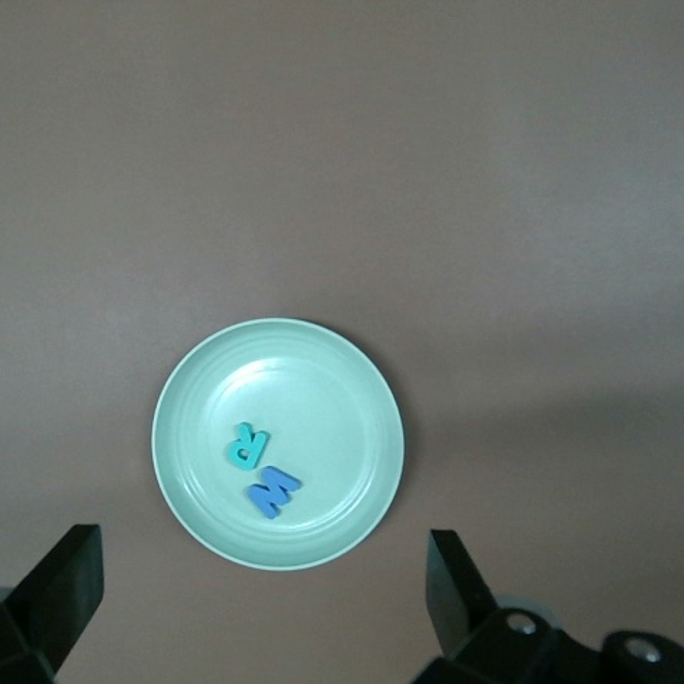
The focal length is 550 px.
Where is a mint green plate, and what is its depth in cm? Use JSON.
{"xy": [285, 376], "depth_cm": 45.0}
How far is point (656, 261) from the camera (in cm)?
42.7
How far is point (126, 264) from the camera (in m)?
0.466
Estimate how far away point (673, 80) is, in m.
0.422
